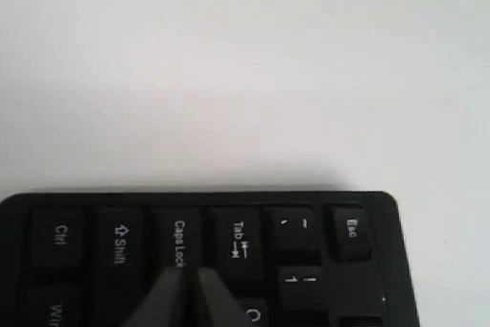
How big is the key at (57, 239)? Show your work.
True span ≈ 2.0 cm
Edges: (57, 208), (57, 268)
Span in the image = 268 - 208 = 60 px
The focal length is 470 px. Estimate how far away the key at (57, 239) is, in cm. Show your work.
Distance from the camera = focal length * true span / span in the image = 470 * 2.0 / 60 = 15.7 cm
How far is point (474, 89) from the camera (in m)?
0.207
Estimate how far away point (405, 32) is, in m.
0.213
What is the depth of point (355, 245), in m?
0.154
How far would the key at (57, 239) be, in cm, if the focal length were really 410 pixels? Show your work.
Distance from the camera = focal length * true span / span in the image = 410 * 2.0 / 60 = 13.7 cm
